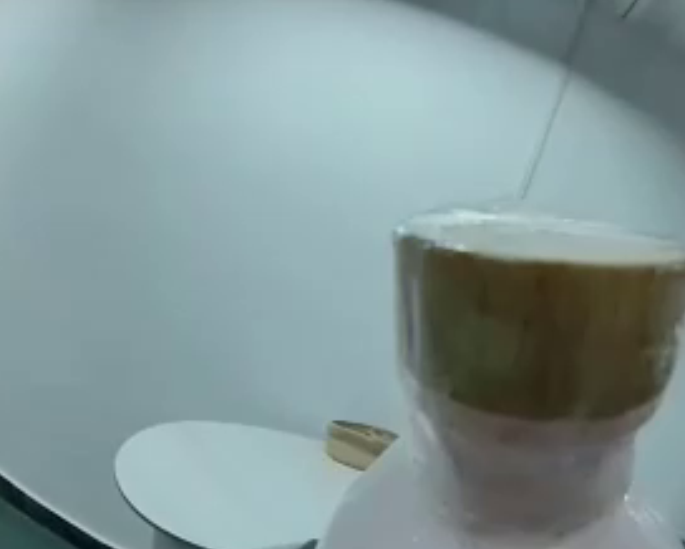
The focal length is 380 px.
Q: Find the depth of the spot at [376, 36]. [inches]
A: 50.5 in
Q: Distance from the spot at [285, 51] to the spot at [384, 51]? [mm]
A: 329 mm
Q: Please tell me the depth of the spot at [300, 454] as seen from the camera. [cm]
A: 92.3 cm
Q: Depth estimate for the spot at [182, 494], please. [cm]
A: 60.7 cm
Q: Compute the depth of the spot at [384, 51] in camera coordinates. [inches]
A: 49.8 in
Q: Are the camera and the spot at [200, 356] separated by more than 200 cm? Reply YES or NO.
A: NO
